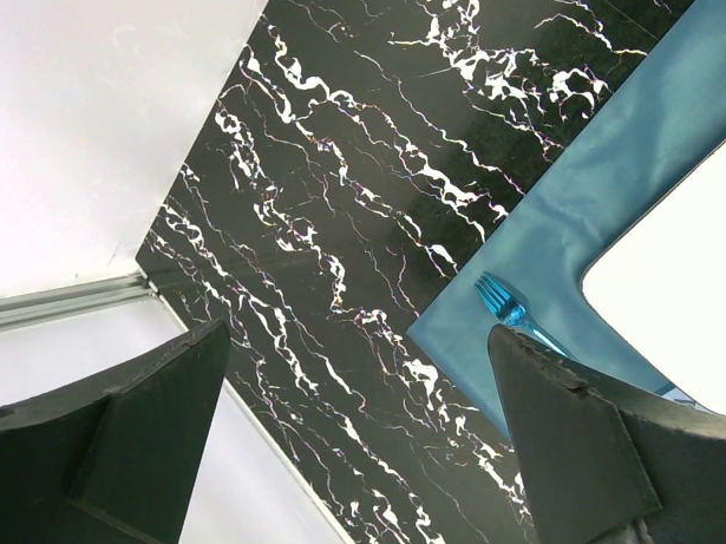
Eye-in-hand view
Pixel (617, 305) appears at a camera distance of 14.4in.
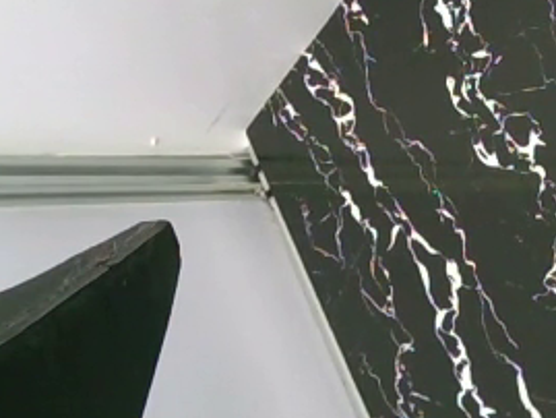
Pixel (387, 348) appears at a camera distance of 24.6in.
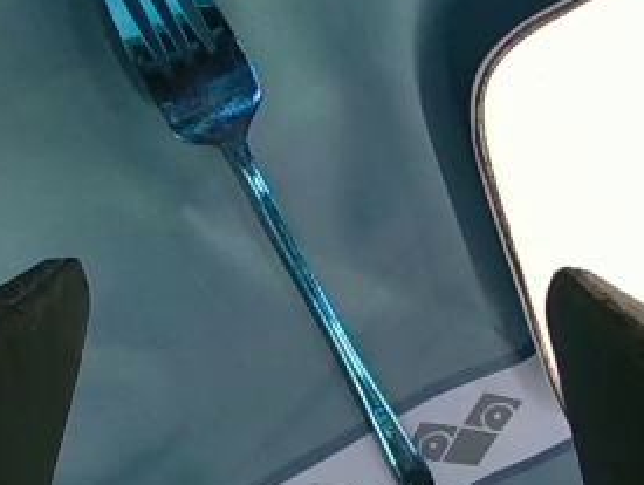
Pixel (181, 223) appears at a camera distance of 9.6in.
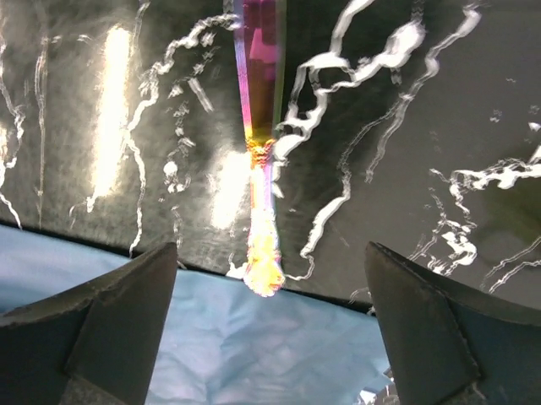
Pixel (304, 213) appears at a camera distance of 7.8in.
